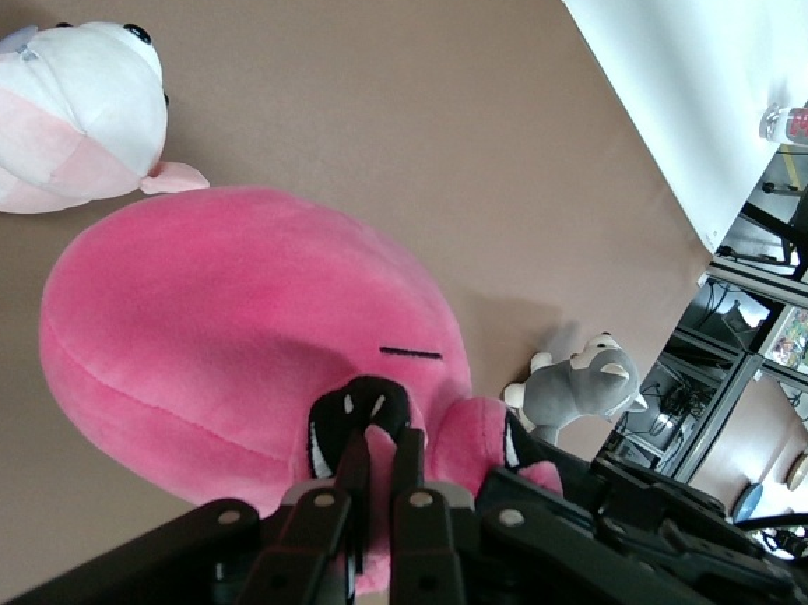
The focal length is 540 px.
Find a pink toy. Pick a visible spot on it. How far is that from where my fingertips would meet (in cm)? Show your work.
Where the fingertips would meet: pixel (385, 480), depth ~ 16.4 cm
Pink toy: pixel (227, 329), depth ~ 19.0 cm
Ahead = object depth - fingertip depth = 19.0 - 16.4 = 2.6 cm
Right of the fingertips ~ -5.7 cm
Down from the fingertips ~ -4.3 cm
Distance = sqrt(ahead**2 + right**2 + down**2) = sqrt(2.6**2 + (-5.7)**2 + (-4.3)**2) = 7.6 cm
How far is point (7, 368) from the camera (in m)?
0.451
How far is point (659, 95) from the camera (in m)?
0.862
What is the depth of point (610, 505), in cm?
24.2
